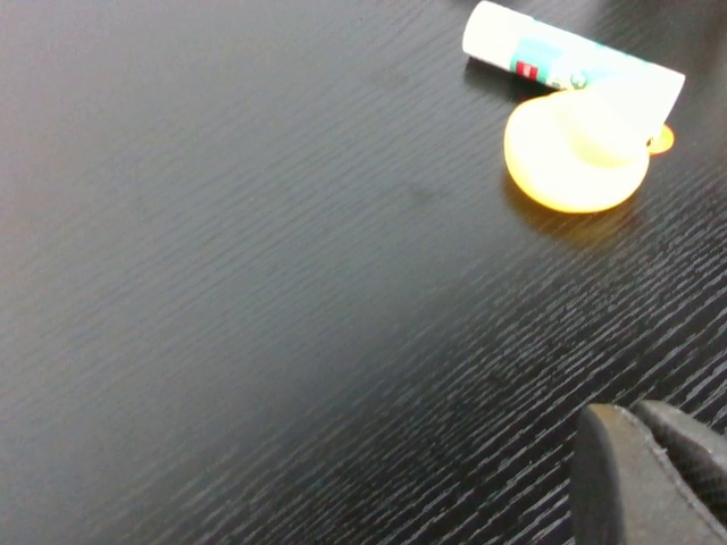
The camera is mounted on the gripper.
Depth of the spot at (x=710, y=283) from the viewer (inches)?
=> About 8.8 in
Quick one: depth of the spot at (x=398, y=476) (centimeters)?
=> About 21.0 cm
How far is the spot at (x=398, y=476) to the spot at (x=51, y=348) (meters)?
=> About 0.132 m
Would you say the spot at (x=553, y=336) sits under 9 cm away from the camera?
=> No
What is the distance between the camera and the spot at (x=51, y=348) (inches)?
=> About 9.7 in
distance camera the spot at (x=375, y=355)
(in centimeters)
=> About 22.9 cm
